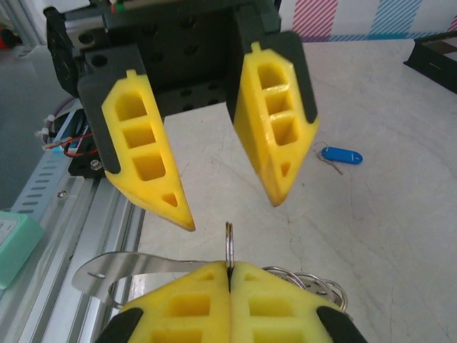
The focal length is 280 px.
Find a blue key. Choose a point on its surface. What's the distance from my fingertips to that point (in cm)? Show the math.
Where the fingertips would meet: at (229, 278), depth ≈ 9.3 cm
Blue key: at (341, 156), depth ≈ 34.0 cm
Forward = object depth - fingertip depth = 34.0 - 9.3 = 24.7 cm
Right of the fingertips ≈ 14.0 cm
Down from the fingertips ≈ -5.5 cm
Straight-line distance = √(forward² + right² + down²) = √(24.7² + 14.0² + (-5.5)²) = 28.9 cm
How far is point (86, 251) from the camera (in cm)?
27.1
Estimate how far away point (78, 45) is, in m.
0.113
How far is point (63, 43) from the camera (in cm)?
27.0
